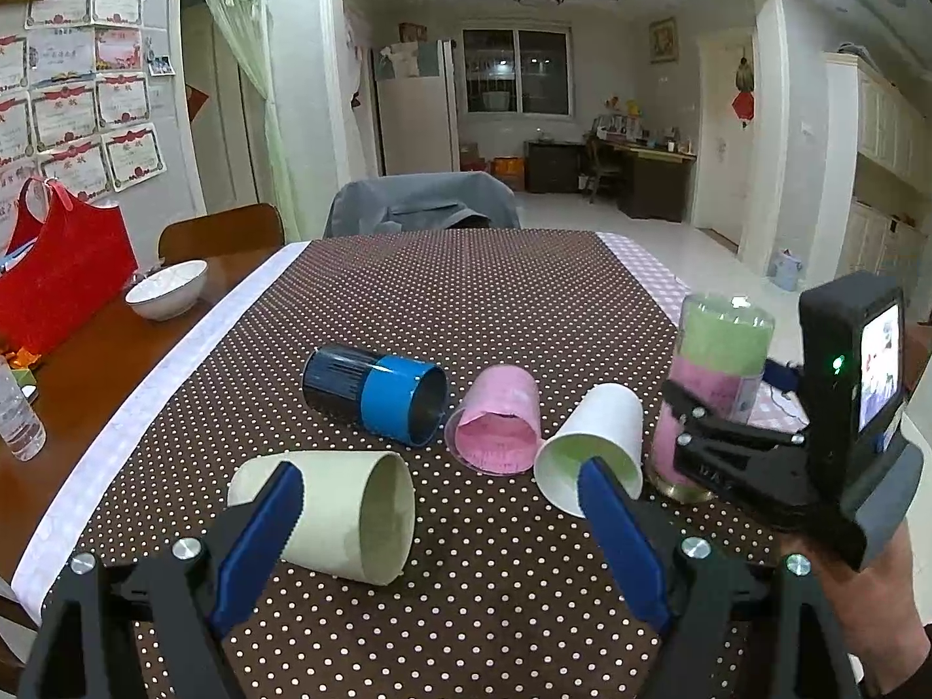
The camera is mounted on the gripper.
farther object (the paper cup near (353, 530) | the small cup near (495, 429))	the small cup
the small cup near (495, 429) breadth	6.5 cm
